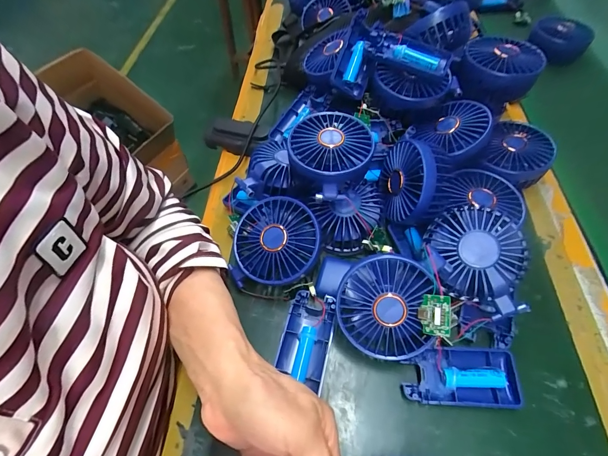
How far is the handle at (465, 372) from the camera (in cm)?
27.0
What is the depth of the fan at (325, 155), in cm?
32.5
